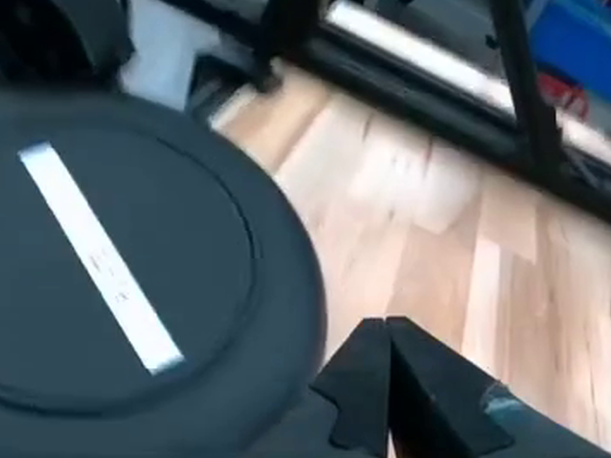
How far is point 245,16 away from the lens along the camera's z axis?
401 millimetres

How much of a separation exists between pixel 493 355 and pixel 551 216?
0.167m

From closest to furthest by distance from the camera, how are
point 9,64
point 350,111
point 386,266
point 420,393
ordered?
point 420,393 → point 9,64 → point 386,266 → point 350,111

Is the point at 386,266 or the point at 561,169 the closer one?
the point at 386,266

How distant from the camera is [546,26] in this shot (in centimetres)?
216.1

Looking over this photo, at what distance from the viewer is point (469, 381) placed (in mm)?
75

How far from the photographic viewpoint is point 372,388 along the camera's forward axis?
7.4cm

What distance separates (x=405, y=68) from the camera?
0.445m

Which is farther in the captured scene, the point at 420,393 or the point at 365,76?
the point at 365,76

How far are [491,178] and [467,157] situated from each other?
0.024 meters

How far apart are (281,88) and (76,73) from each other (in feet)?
0.589

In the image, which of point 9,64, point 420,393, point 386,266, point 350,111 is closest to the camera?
point 420,393

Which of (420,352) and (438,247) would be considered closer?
(420,352)

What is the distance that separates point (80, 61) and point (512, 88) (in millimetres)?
293

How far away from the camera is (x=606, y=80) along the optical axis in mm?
2134

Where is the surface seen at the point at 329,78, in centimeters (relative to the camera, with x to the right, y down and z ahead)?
(1.8, -11.1, 41.1)

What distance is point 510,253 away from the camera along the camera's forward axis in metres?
0.351

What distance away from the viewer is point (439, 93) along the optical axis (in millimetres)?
432

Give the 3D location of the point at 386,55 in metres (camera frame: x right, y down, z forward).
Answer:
(0.065, -0.138, 0.444)

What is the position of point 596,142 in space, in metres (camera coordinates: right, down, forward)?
(0.263, -0.079, 0.493)

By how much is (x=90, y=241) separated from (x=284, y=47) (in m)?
0.271

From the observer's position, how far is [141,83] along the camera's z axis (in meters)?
0.336

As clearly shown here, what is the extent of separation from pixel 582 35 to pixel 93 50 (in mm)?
2302
